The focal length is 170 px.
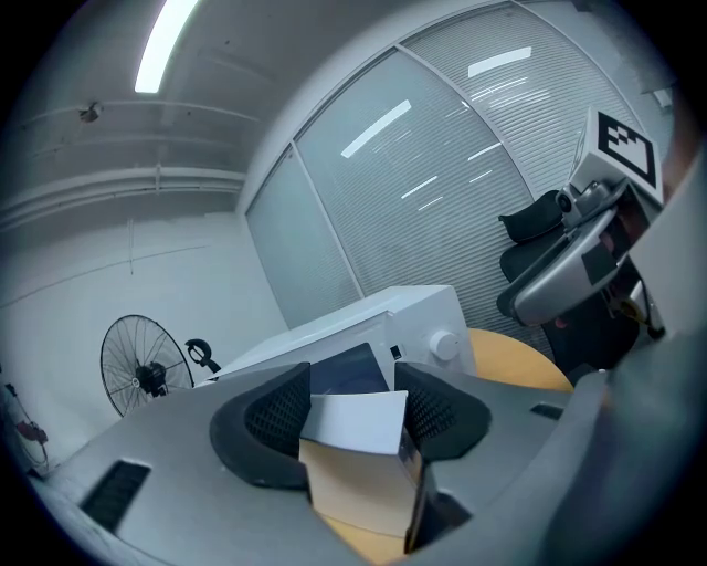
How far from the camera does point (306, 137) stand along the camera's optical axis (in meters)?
1.025

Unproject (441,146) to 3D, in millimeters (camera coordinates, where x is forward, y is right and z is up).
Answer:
(638, 428, 672)

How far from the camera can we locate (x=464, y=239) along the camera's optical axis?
2.312 ft

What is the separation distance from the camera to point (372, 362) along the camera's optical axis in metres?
0.237

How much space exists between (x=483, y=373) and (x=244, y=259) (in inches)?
82.53

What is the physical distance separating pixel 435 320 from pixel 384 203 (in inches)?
32.57

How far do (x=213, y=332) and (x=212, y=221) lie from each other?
1249 millimetres

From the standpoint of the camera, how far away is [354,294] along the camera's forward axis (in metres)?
1.116

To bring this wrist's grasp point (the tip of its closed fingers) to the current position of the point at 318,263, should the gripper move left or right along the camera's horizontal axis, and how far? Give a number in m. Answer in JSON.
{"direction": "left", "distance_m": 0.275}

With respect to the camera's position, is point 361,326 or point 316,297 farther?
point 316,297

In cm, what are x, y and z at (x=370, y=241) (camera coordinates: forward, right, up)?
(97.7, 9.5, 24.2)

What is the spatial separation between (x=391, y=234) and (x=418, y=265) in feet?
0.736

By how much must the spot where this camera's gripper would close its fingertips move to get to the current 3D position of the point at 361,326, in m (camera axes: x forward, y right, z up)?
(0.121, 0.002, -0.009)

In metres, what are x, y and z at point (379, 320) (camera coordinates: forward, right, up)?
(0.231, 0.035, -0.053)

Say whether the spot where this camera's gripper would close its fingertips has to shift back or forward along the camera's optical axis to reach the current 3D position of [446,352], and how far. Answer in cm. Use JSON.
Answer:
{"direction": "forward", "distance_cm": 7.7}

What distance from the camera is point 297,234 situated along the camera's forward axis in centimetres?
127.7

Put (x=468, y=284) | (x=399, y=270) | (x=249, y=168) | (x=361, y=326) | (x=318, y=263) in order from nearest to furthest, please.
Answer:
1. (x=361, y=326)
2. (x=468, y=284)
3. (x=399, y=270)
4. (x=318, y=263)
5. (x=249, y=168)

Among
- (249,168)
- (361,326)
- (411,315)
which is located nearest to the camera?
(411,315)

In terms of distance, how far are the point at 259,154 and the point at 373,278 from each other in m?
1.703

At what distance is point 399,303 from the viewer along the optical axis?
233mm

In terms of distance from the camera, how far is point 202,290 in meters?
1.285

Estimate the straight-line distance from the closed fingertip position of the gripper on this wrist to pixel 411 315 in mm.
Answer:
116

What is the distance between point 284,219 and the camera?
1327 millimetres

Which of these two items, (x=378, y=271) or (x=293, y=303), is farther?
(x=293, y=303)

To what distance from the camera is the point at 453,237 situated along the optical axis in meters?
0.731

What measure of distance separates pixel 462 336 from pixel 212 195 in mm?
2676

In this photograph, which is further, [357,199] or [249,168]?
[249,168]
